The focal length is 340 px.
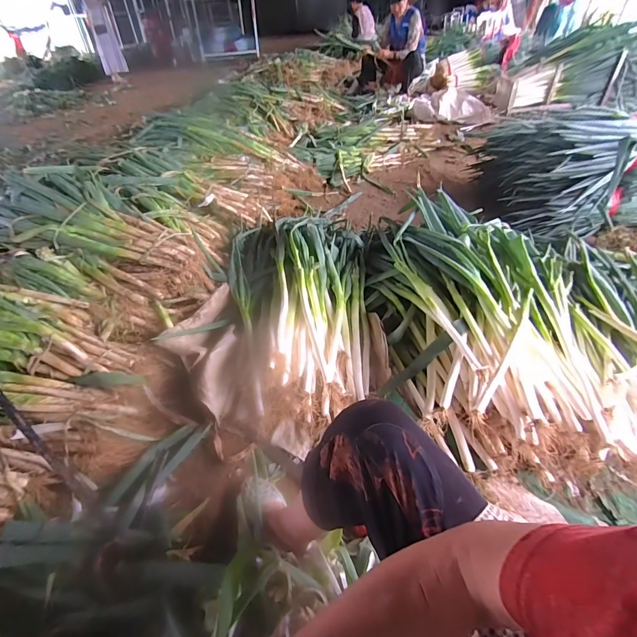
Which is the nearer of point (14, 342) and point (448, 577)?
point (448, 577)

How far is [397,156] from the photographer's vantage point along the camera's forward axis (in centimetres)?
246.1

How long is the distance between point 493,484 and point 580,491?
203 millimetres

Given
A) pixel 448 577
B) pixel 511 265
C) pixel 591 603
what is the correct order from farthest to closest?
1. pixel 511 265
2. pixel 448 577
3. pixel 591 603

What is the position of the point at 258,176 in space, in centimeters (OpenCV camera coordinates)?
(-33.3, -76.7, 186.2)

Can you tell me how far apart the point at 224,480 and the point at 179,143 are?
6.341 feet

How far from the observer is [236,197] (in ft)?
5.443

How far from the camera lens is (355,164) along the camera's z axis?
7.822 ft

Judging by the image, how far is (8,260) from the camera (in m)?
1.188

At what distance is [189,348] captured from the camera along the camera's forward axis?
42.21 inches

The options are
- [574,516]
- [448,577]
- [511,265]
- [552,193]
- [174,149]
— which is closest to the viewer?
[448,577]

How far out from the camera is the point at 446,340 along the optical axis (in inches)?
40.02

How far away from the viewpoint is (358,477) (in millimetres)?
445

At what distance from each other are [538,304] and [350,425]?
78.3cm

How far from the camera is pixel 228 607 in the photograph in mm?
533

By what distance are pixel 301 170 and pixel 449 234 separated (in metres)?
1.396

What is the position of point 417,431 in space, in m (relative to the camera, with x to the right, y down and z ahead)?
(0.125, 0.146, 0.445)

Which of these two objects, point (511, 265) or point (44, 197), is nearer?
point (511, 265)

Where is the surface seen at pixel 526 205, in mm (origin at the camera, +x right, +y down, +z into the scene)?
(918, -498, 1593)

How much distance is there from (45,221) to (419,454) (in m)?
1.594

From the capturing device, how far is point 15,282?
44.97 inches

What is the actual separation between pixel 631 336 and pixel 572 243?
0.591m

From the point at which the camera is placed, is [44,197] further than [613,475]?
Yes
